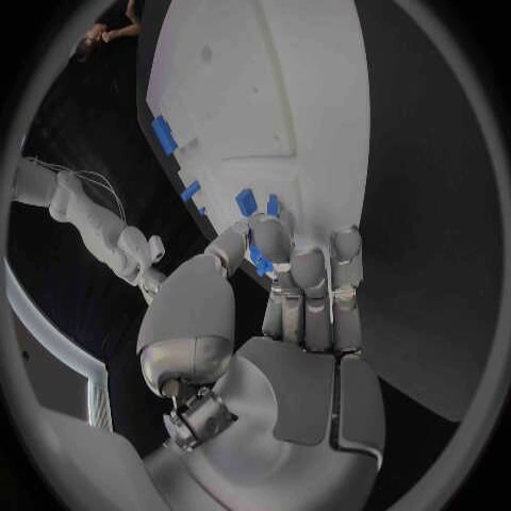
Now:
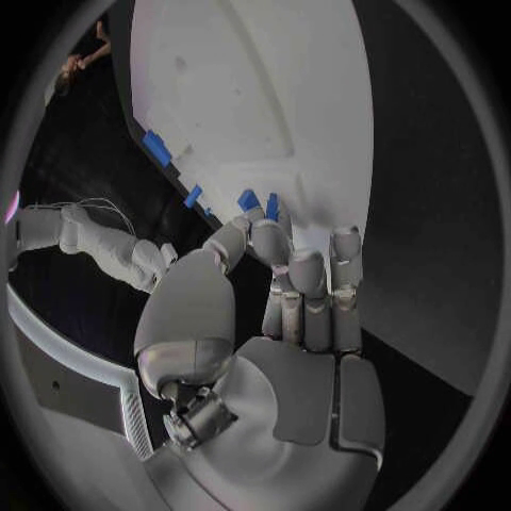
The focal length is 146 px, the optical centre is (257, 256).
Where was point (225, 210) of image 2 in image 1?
[220, 211]
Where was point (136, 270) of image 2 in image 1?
[120, 256]
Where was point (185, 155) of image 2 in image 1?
[190, 148]
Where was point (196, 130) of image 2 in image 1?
[207, 121]
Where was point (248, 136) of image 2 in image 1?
[257, 133]
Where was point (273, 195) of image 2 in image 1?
[272, 196]
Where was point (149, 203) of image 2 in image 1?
[143, 194]
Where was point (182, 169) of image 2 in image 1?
[183, 163]
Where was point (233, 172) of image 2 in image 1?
[235, 170]
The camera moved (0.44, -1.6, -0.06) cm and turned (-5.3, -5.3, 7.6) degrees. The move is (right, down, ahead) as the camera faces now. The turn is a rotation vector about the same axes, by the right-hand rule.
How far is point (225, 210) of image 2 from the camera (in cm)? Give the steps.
Same point in image 1: (220, 211)
Lens distortion: too large to triangulate
Depth by eye: about 28.0 cm
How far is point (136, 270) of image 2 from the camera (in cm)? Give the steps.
Same point in image 1: (120, 256)
Lens distortion: too large to triangulate
Depth by eye: about 32.5 cm
